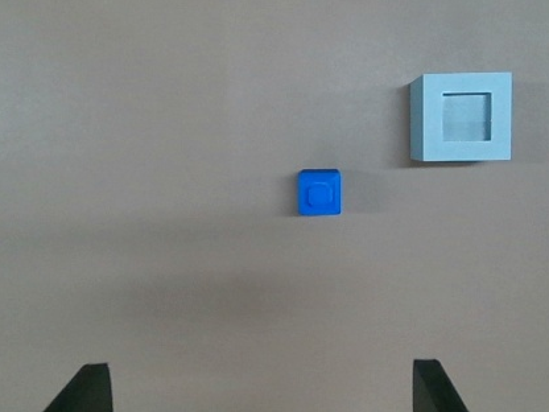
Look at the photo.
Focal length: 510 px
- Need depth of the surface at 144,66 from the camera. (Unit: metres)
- 0.619 meters or so.
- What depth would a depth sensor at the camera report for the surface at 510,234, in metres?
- Maybe 0.600 meters.
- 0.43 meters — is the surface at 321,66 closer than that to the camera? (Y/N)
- N.
